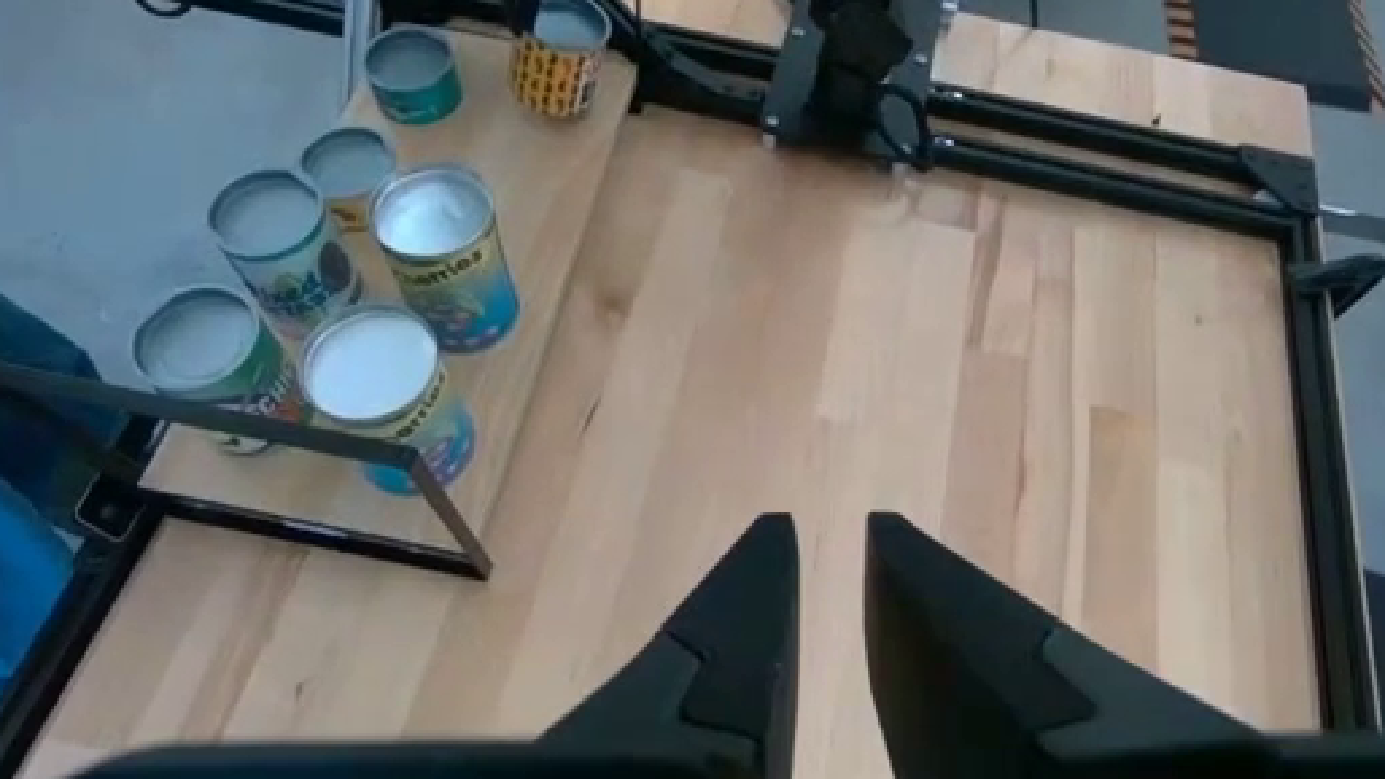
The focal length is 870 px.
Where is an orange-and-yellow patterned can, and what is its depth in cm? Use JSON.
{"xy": [559, 52], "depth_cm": 59.1}
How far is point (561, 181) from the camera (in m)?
0.621
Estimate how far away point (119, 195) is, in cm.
166.8
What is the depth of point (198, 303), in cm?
46.1
